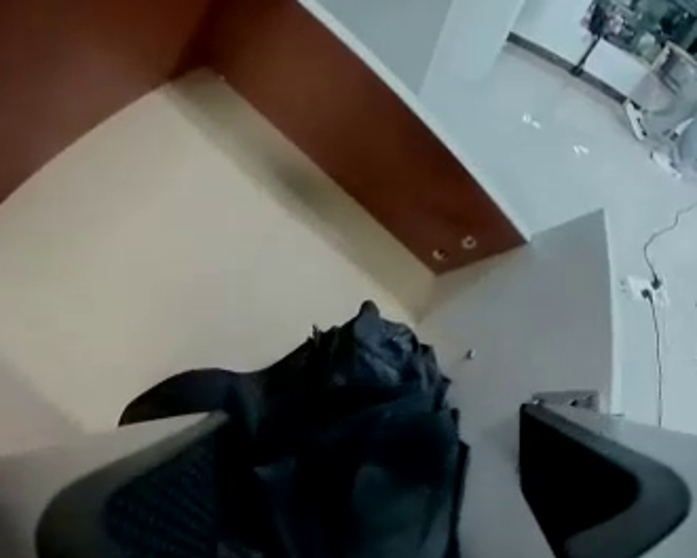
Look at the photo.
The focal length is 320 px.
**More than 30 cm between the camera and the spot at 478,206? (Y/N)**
N

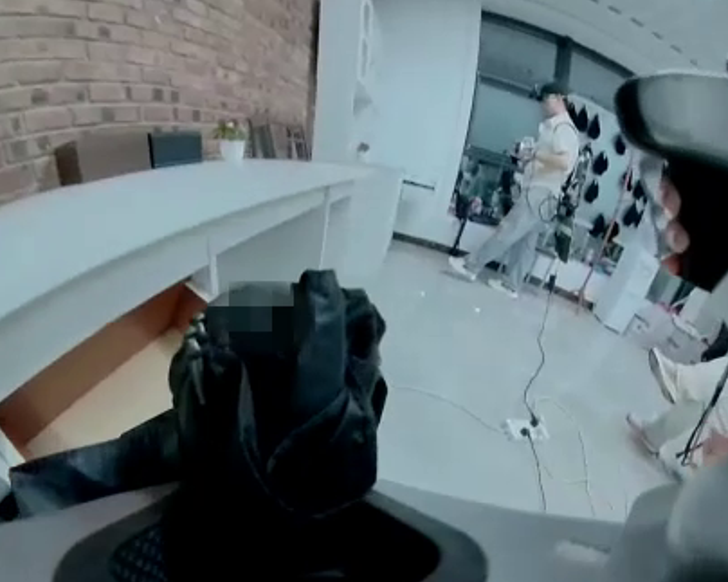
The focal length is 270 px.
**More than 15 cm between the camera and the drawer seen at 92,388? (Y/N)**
Y

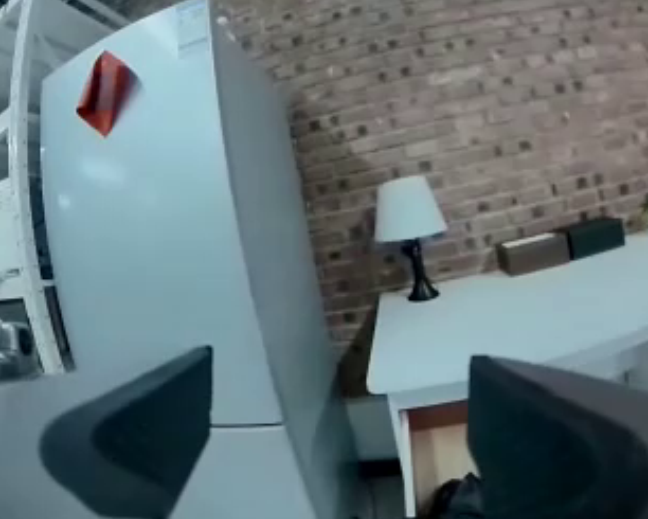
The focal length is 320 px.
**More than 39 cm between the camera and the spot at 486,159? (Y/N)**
Y

